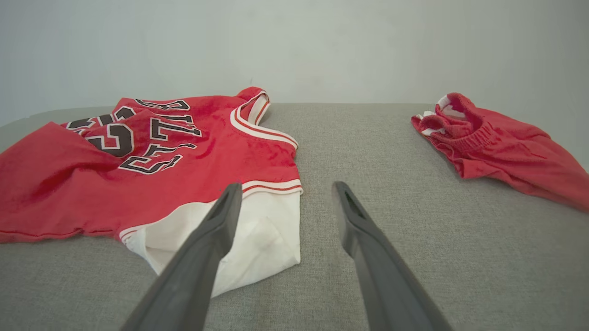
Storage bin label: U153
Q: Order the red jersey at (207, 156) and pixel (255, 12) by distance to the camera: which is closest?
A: the red jersey at (207, 156)
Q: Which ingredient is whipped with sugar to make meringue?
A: Egg whites
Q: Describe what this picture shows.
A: A red jersey with black lettering and white trim lies on a grey surface, with another red piece of clothing to the right and a gripper in front.
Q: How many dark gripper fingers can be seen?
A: Two
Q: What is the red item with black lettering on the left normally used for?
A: It is worn on the upper body, often for playing sports.
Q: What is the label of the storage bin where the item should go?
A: U153
